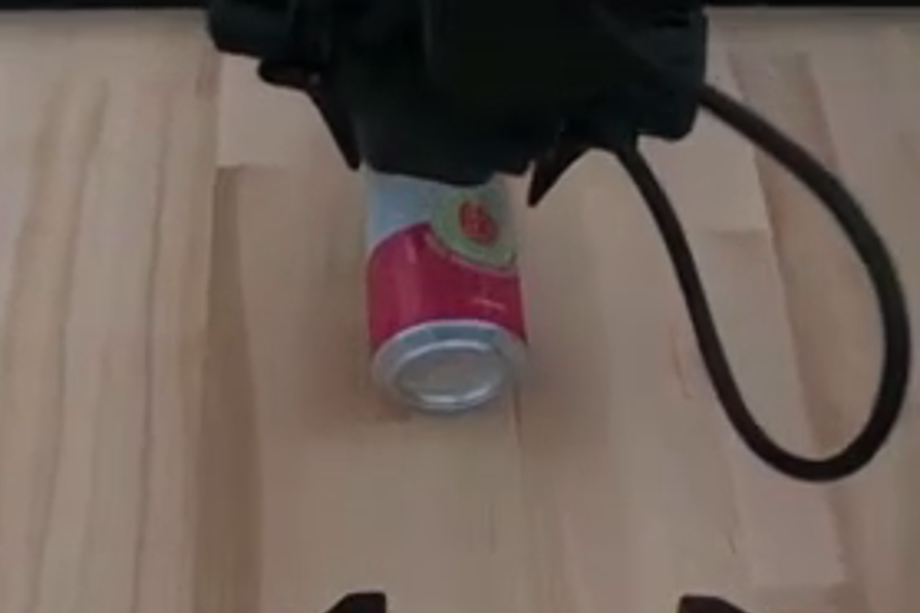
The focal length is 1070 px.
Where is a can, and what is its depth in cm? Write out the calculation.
Location: (440, 235)
Edges: (367, 290), (519, 290)
Span in pixels = 519 - 367 = 152 px
Real span ≈ 6.4 cm
Distance from the camera = focal length × real span / span in pixels = 1070 × 6.4 / 152 = 45.1 cm
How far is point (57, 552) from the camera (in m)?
0.43
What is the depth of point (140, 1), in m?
0.58
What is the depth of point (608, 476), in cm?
46.5
